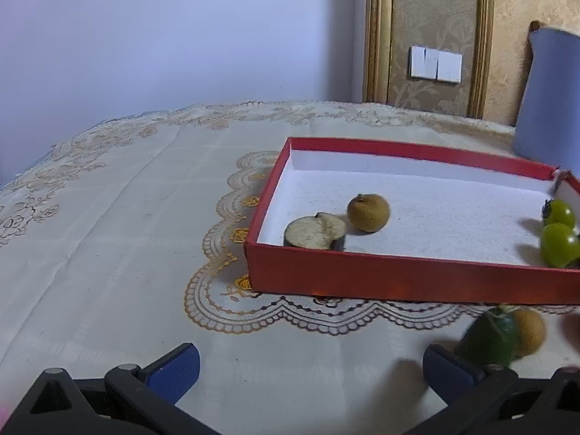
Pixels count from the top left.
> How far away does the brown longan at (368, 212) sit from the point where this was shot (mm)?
222 mm
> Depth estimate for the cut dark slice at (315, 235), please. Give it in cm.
18 cm
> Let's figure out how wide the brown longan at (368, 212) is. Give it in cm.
3 cm
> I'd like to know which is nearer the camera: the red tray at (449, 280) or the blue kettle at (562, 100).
The red tray
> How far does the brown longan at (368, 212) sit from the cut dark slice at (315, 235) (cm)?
6 cm
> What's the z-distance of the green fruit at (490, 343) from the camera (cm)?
13 cm
